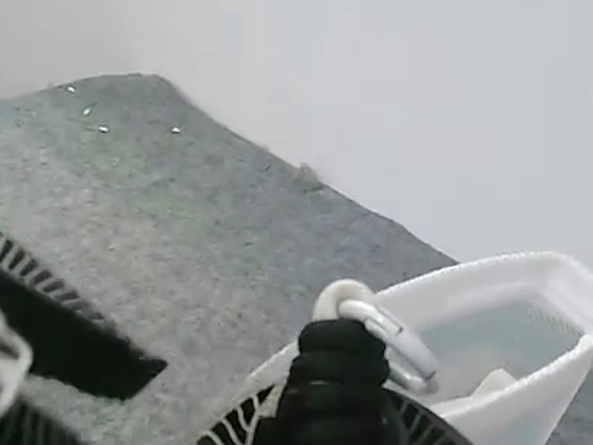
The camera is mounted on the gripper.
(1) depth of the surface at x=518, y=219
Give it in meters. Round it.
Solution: about 0.54m
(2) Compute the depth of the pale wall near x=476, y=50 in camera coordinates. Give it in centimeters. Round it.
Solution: about 51cm
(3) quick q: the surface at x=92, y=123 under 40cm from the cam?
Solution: no
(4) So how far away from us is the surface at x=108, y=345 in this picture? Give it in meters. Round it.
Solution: about 0.14m
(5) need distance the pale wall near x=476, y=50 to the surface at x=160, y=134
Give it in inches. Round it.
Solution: about 13in
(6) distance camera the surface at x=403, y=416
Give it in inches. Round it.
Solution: about 5in
